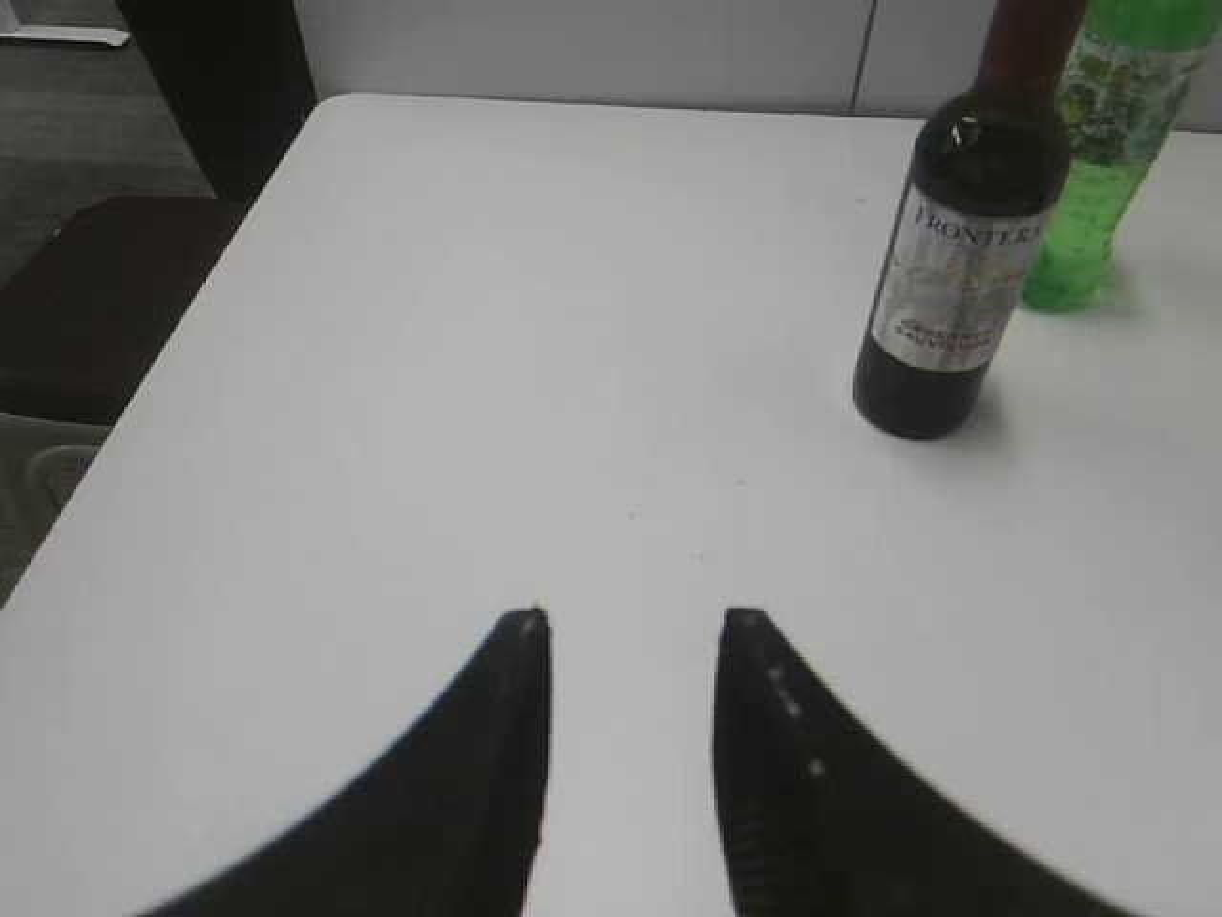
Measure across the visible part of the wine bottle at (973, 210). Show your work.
Physical span ≈ 5.6 cm
Opposite edges: (906, 186), (1042, 236)
Apparent span = √((1042 − 906)² + (236 − 186)²) = 145 px
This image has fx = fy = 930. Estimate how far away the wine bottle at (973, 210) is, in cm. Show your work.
Distance = focal length × physical span ÷ apparent span = 930 × 5.6 ÷ 145 = 35.9 cm
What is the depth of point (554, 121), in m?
0.678
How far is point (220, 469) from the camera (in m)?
0.449
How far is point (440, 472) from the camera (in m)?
0.446
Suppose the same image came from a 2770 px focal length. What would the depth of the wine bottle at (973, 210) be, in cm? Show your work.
Distance = focal length × physical span ÷ apparent span = 2770 × 5.6 ÷ 145 = 107.0 cm
